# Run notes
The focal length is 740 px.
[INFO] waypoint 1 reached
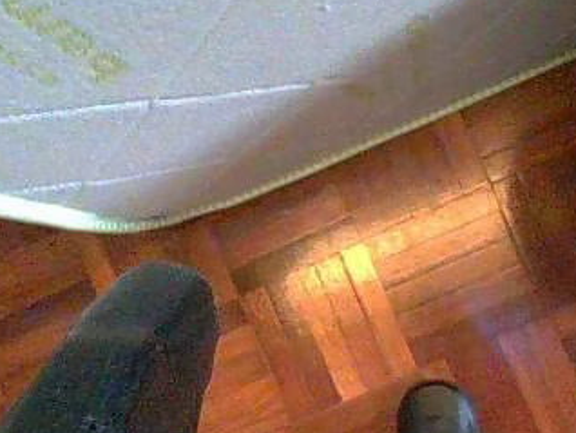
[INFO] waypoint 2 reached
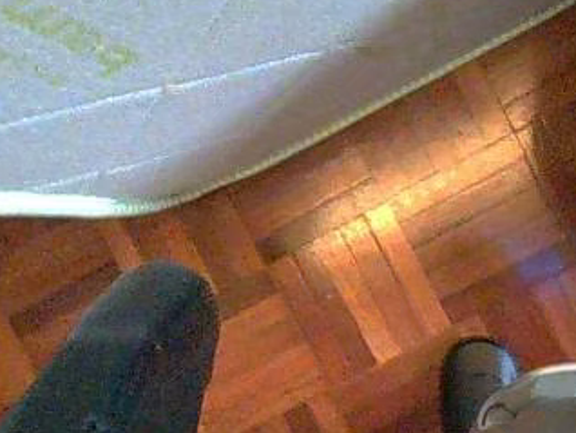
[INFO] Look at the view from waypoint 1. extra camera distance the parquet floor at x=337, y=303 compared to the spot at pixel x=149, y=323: 0.555 m
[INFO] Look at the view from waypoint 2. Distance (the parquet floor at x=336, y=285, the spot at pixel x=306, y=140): 0.126 m
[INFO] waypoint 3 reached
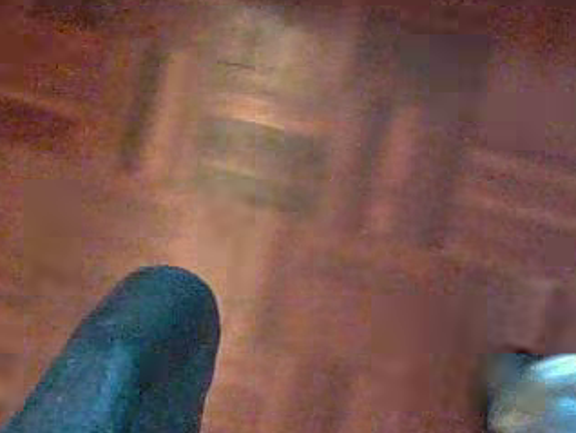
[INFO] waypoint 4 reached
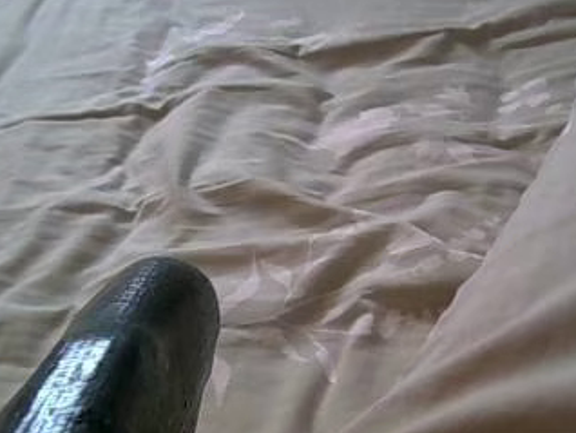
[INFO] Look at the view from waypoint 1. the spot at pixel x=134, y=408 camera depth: 0.069 m
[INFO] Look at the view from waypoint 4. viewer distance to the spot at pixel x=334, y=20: 0.682 m
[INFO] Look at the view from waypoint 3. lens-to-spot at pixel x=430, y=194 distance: 0.652 m
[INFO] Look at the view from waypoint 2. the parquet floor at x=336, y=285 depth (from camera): 0.636 m
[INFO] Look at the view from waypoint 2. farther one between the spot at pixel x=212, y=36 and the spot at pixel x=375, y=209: the spot at pixel x=375, y=209
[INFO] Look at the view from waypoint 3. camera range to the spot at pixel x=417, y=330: 0.648 m
